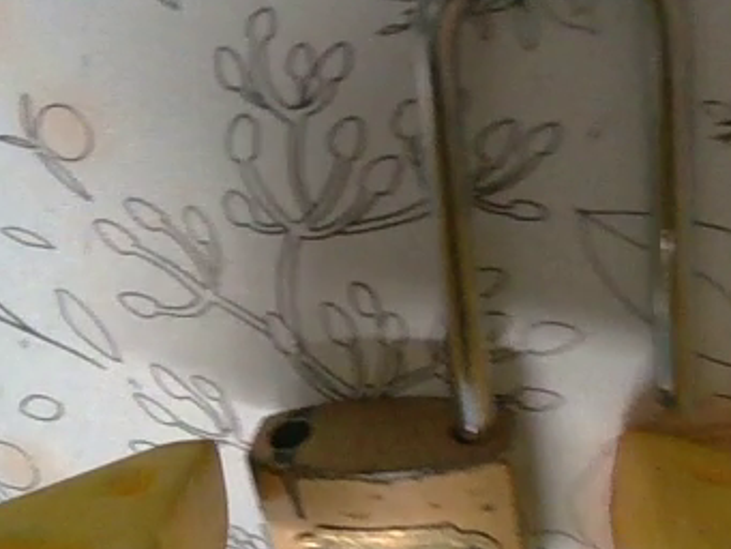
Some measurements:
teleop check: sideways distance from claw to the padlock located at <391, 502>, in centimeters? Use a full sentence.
The lateral offset of the padlock located at <391, 502> from the gripper fingertips is 0.3 centimeters to the left.
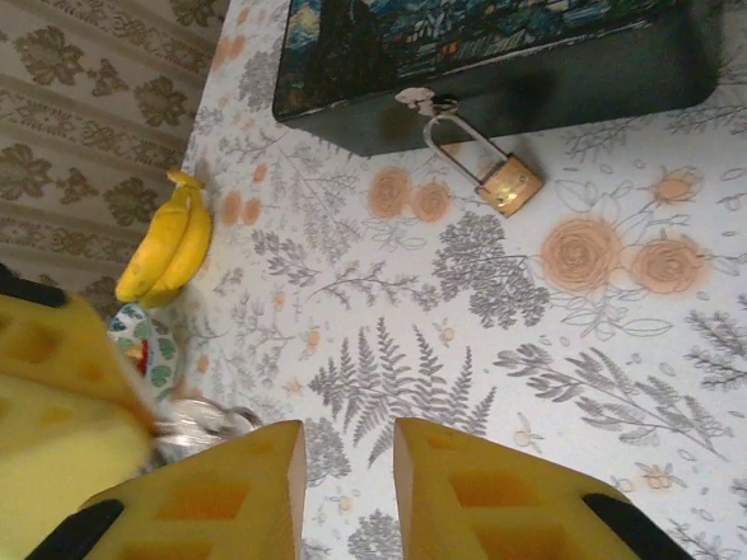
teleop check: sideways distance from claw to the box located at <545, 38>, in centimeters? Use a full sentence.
The lateral offset of the box from the gripper fingertips is 8.4 centimeters to the right.
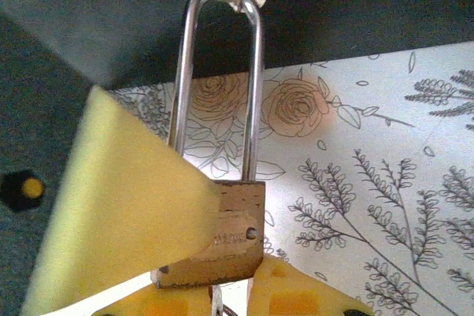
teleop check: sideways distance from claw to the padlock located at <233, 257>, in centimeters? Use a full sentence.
The lateral offset of the padlock located at <233, 257> from the gripper fingertips is 0.1 centimeters to the right.
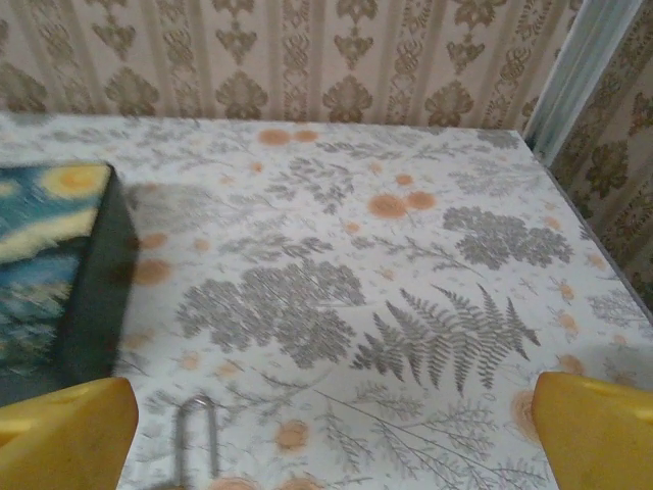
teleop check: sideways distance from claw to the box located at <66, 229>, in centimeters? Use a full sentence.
The lateral offset of the box from the gripper fingertips is 17.4 centimeters to the left.
